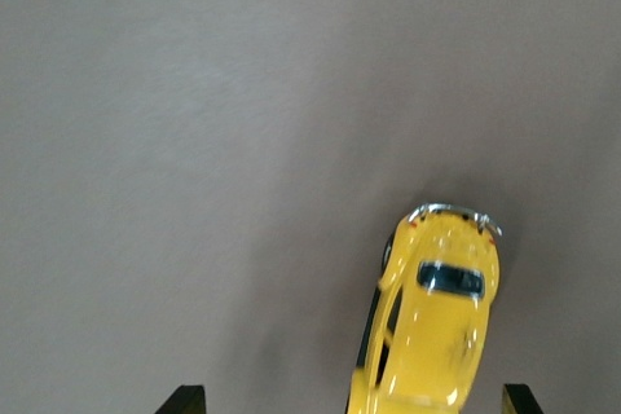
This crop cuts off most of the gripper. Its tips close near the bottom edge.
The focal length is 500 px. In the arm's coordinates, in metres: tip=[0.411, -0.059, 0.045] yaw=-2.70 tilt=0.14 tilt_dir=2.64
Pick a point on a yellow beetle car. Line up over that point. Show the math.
Yellow beetle car: at (422, 347)
Going straight down, the gripper lands at: (352, 326)
Error right in the picture ≈ 0.025 m
Error up in the picture ≈ 0.007 m, ignoring height (the point only appears below the landing spot because of the viewpoint)
Picture right, in the arm's axes = (cos(yaw), sin(yaw)) = (cos(-2.70), sin(-2.70)) = (-0.904, -0.427)
Picture up, in the arm's axes = (-sin(yaw), cos(yaw)) = (0.427, -0.904)
Move = error right × picture right + error up × picture up = 0.025 × (-0.904, -0.427) + 0.007 × (0.427, -0.904) = (-0.020, -0.017) m
New position = tip + move = (0.411, -0.059) + (-0.020, -0.017) = (0.391, -0.076) m
Length of the move = √((-0.020)² + (-0.017)²) = 0.026 m
Lined up already (within 0.02 m)? 0.026 ≥ 0.02, so no
